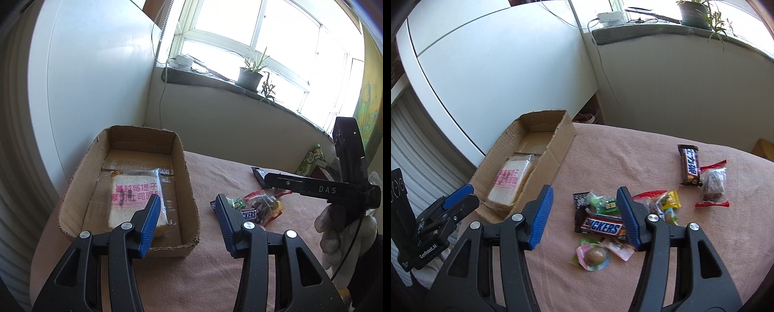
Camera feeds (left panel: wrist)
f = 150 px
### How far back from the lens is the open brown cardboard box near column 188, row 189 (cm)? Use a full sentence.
The open brown cardboard box near column 188, row 189 has a depth from the camera of 21.3 cm.

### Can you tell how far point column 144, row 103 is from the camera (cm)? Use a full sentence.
Point column 144, row 103 appears at a camera distance of 68.3 cm.

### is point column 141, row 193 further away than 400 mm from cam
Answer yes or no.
no

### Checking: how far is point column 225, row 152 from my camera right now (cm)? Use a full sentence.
Point column 225, row 152 sits 87.7 cm from the camera.

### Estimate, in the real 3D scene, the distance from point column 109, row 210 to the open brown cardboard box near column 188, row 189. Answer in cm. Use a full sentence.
The actual distance between point column 109, row 210 and the open brown cardboard box near column 188, row 189 is close to 11.9 cm.

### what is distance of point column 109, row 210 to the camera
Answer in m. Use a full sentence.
Seen from the camera, point column 109, row 210 lies at a depth of 0.168 m.

